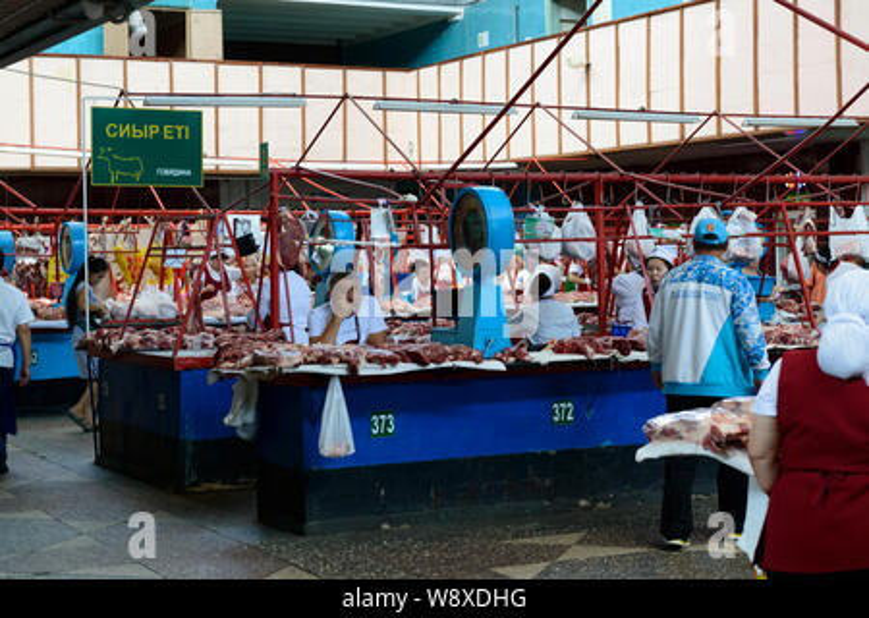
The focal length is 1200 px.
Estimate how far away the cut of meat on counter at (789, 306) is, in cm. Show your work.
Edge pixels: (776, 302), (804, 309)
Real size ~ 31.5 cm
Size in pixels = sqrt((804 - 776)**2 + (309 - 302)**2) = 29 px
Distance from the camera = focal length * real size / size in pixels = 1200 * 31.5 / 29 = 1303.4 cm
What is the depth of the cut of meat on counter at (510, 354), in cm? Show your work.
Edge pixels: (495, 356), (529, 350)
Real size ~ 23.0 cm
Size in pixels = sqrt((529 - 495)**2 + (356 - 350)**2) = 35 px
Distance from the camera = focal length * real size / size in pixels = 1200 * 23.0 / 35 = 788.6 cm
